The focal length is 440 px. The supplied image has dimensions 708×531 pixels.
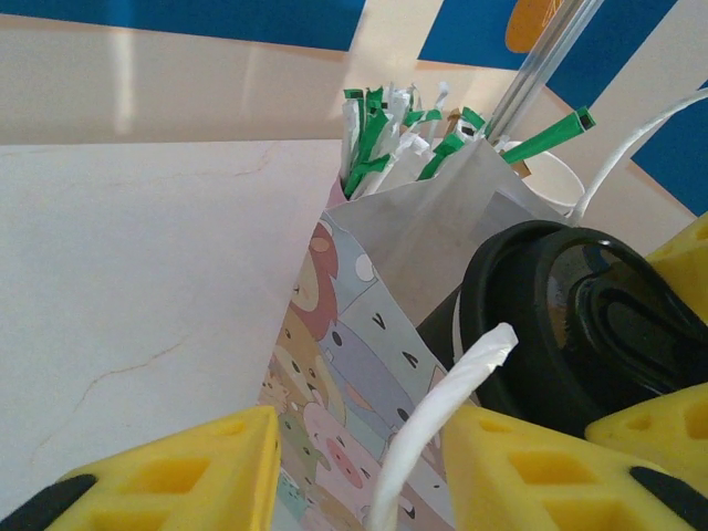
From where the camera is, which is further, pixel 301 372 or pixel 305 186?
pixel 305 186

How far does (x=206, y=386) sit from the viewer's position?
1.191ft

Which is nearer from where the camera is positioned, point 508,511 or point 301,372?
point 508,511

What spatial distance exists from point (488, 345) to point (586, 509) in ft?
0.099

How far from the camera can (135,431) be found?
0.323 meters

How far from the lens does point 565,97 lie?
0.762m

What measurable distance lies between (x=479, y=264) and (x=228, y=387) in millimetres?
297

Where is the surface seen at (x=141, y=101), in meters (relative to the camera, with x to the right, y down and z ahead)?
(-0.248, -0.190, 0.501)

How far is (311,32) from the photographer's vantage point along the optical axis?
21.18 inches

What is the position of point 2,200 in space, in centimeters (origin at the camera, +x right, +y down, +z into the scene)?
(-33.2, -6.1, 40.7)

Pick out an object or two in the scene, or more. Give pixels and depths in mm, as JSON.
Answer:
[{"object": "animal-printed bag", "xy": [354, 331], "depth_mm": 158}, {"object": "lid", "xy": [565, 320], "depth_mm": 116}]

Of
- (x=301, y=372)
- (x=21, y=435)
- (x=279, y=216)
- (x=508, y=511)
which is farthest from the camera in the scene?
(x=279, y=216)

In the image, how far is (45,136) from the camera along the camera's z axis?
480 millimetres

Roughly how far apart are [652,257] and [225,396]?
0.321m

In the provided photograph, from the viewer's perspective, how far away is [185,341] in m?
0.382

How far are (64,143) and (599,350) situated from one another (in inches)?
22.61

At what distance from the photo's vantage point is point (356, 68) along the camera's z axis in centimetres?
61.3

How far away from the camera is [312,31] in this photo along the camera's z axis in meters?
0.537
